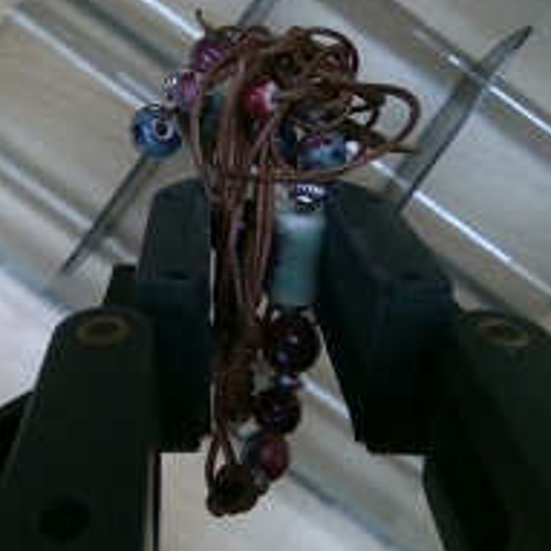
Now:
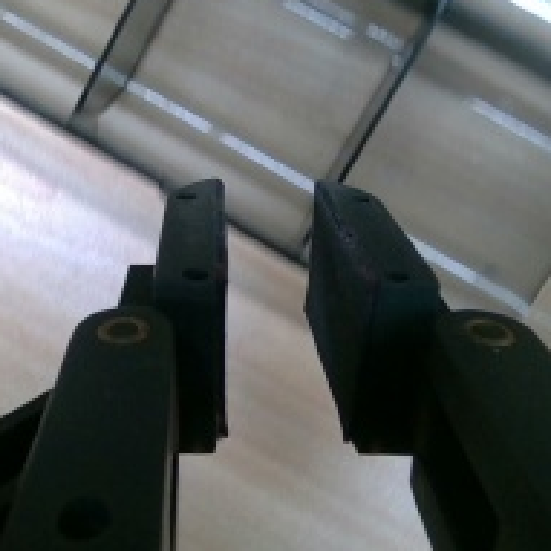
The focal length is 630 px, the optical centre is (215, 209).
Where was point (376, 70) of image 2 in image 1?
hidden
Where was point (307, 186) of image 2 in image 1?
hidden
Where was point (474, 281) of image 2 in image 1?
hidden
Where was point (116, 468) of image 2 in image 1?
on the gripper
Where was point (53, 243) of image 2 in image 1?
[15, 370]
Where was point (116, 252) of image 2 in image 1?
hidden
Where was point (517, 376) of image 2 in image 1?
on the gripper
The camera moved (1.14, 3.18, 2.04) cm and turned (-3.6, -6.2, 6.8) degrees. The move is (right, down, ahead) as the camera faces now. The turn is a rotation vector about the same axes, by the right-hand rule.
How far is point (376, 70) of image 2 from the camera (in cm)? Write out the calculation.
In image 1: hidden, so can't triangulate
Estimated depth ≈ 15.8 cm
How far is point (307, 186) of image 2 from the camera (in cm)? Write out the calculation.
In image 1: hidden, so can't triangulate
Estimated depth ≈ 16.3 cm
